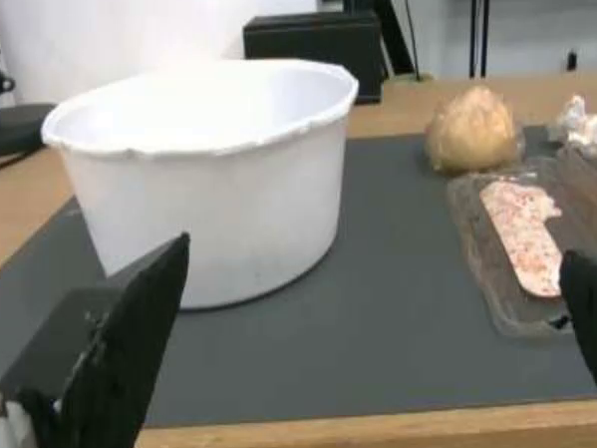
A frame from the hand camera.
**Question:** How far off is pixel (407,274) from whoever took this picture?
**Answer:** 33.9 centimeters

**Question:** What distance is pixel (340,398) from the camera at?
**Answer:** 25.2 centimeters

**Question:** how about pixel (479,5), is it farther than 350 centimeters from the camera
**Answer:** no

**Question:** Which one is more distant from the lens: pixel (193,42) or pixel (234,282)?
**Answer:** pixel (193,42)

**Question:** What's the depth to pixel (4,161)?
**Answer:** 63.4 centimeters

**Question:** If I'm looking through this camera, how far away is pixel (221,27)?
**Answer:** 85.1 centimeters

